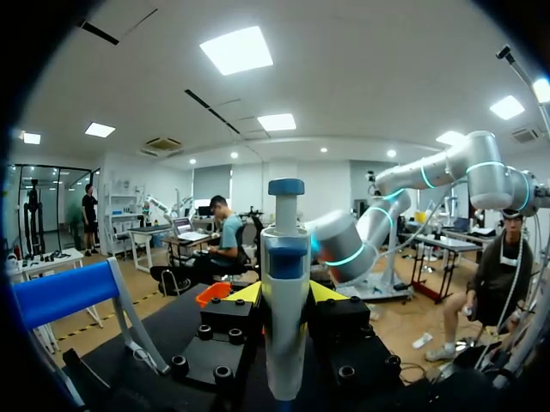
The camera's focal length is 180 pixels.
1. camera to the surface at (194,161) distance pls
Use m.
4.86 metres.
2. the depth at the surface at (347,182) (m)?
5.12 metres.
3. depth of the surface at (389,324)
Use m.
1.33 metres.
4. Say which is more distant from the camera: the surface at (215,67) or the surface at (369,81).
The surface at (369,81).
5. Given the surface at (317,188) and the surface at (161,115), return the one farther from the camera.
The surface at (317,188).
